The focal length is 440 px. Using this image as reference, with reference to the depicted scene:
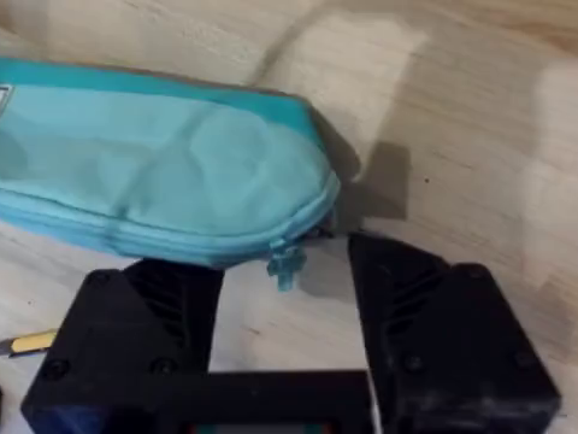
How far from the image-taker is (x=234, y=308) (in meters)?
0.284

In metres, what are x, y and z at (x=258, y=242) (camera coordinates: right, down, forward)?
(-0.012, 0.010, 0.167)

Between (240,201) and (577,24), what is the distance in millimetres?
162

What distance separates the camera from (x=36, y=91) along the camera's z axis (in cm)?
21.5

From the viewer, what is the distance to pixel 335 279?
260 millimetres

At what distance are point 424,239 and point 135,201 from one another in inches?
5.92

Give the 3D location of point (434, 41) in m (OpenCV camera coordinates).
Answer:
(0.067, -0.081, 0.202)

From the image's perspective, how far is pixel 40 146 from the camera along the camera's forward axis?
0.204 metres

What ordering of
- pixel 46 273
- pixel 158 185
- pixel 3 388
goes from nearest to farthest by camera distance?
pixel 158 185
pixel 46 273
pixel 3 388

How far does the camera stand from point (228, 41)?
223 mm

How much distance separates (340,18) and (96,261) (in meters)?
0.216

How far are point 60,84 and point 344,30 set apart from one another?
14.4 cm

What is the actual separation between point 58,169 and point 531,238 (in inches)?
8.82

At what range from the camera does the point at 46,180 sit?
0.173 meters

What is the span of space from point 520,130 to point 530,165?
18 mm

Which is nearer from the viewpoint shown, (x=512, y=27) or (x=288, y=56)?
(x=512, y=27)

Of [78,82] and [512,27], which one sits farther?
[78,82]

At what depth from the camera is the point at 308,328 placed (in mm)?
277

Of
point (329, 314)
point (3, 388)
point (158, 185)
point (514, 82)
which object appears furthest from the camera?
point (3, 388)

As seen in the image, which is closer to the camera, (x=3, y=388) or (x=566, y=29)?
(x=566, y=29)

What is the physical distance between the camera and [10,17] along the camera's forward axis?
24.5 centimetres

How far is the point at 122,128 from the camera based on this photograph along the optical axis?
198 millimetres

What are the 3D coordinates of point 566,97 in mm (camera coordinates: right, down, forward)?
(125, -54, 198)
